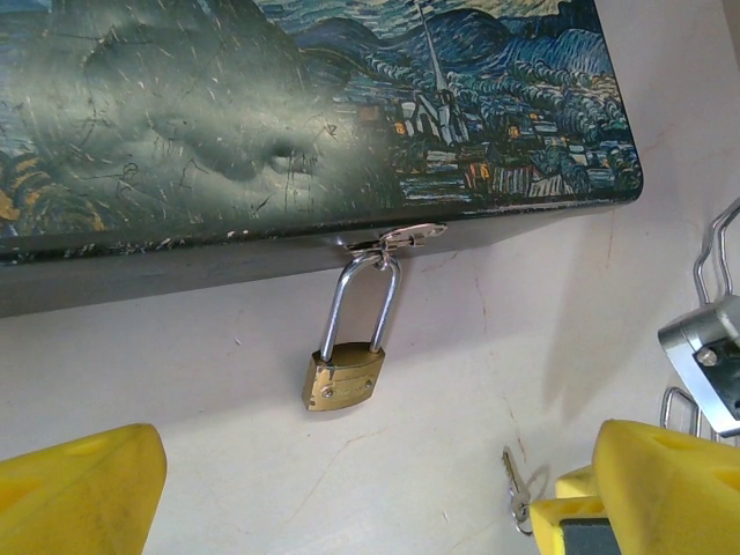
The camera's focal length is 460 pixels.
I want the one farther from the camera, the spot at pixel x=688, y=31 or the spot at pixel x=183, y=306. spot at pixel x=688, y=31
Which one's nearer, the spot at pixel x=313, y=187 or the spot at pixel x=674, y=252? spot at pixel x=313, y=187
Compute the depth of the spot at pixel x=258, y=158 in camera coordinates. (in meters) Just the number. 0.106
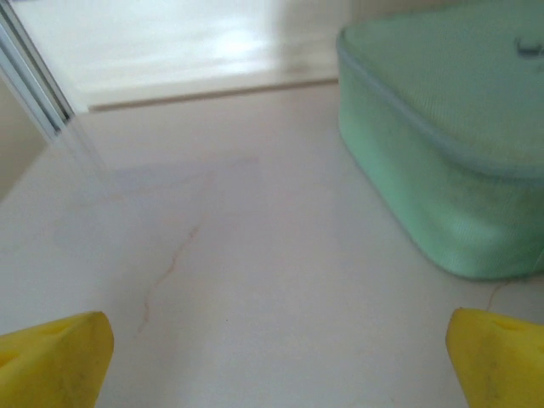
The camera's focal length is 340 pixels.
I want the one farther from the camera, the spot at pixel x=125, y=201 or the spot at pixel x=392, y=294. spot at pixel x=125, y=201
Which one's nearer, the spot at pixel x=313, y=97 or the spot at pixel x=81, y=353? spot at pixel x=81, y=353
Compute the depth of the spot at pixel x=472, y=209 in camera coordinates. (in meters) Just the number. 0.178
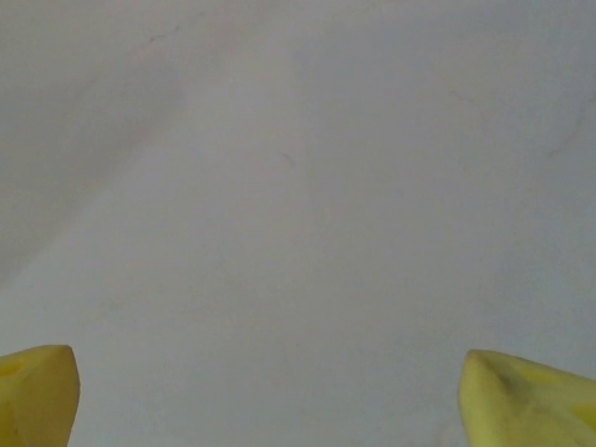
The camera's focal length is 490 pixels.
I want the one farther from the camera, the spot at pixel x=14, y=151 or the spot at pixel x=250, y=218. spot at pixel x=14, y=151
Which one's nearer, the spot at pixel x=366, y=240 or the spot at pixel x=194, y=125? spot at pixel x=366, y=240
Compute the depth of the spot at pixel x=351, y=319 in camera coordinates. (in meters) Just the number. 0.181
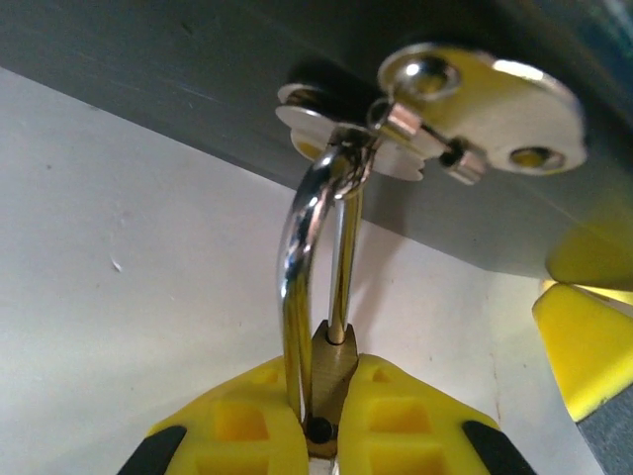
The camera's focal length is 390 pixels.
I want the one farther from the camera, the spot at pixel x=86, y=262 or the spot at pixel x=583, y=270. spot at pixel x=583, y=270
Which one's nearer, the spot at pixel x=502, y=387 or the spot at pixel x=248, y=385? spot at pixel x=248, y=385
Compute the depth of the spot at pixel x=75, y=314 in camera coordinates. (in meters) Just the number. 0.086
